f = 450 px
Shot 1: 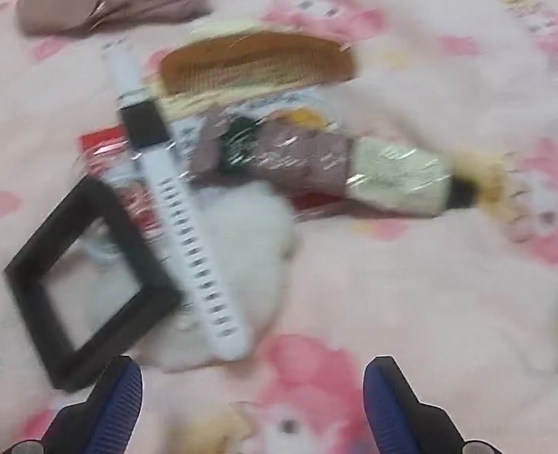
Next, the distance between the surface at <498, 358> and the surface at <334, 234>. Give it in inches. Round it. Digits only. 4
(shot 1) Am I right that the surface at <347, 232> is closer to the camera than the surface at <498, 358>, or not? No.
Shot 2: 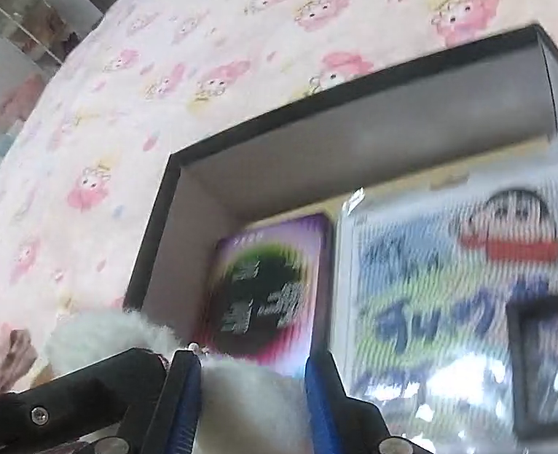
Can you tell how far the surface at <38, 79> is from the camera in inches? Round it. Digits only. 80
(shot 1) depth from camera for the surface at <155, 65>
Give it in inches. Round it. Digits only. 11
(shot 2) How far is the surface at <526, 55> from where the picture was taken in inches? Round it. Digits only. 9
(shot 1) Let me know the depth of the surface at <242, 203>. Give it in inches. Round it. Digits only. 7
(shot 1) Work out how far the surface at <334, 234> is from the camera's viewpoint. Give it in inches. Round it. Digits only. 8
